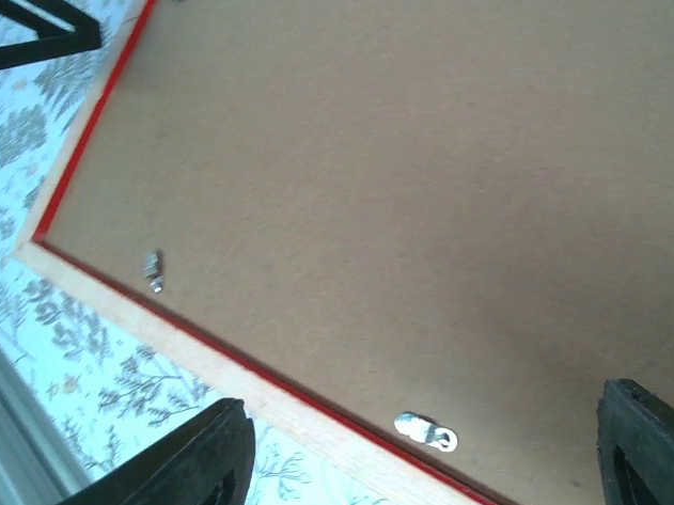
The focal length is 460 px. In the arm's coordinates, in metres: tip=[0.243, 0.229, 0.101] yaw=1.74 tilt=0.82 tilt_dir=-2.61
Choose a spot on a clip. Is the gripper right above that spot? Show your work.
Clip: at (426, 434)
Going straight down, the gripper lands at: (491, 415)
Offset right in the picture ≈ -0.026 m
Offset up in the picture ≈ -0.008 m
Picture right, in the arm's axes = (cos(yaw), sin(yaw)) = (cos(1.74), sin(1.74)) = (-0.168, 0.986)
Picture up, in the arm's axes = (-sin(yaw), cos(yaw)) = (-0.986, -0.168)
Move = offset right × picture right + offset up × picture up = -0.026 × (-0.168, 0.986) + (-0.008) × (-0.986, -0.168) = (0.012, -0.024) m
Target = tip + move = (0.243, 0.229) + (0.012, -0.024) = (0.255, 0.205) m
Length of the move = √(0.012² + (-0.024)²) = 0.027 m
Lined up (within 0.02 m)? 0.027 ≥ 0.02, so no
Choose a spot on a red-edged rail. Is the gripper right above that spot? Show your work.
Red-edged rail: at (263, 384)
Going straight down, the gripper lands at: (491, 415)
Offset right in the picture ≈ -0.101 m
Offset up in the picture ≈ 0.012 m
Picture right, in the arm's axes = (cos(yaw), sin(yaw)) = (cos(1.74), sin(1.74)) = (-0.168, 0.986)
Picture up, in the arm's axes = (-sin(yaw), cos(yaw)) = (-0.986, -0.168)
Move = offset right × picture right + offset up × picture up = -0.101 × (-0.168, 0.986) + 0.012 × (-0.986, -0.168) = (0.005, -0.102) m
Target = tip + move = (0.243, 0.229) + (0.005, -0.102) = (0.248, 0.127) m
Length of the move = √(0.005² + (-0.102)²) = 0.102 m
Lined up (within 0.02 m)? 0.102 ≥ 0.02, so no
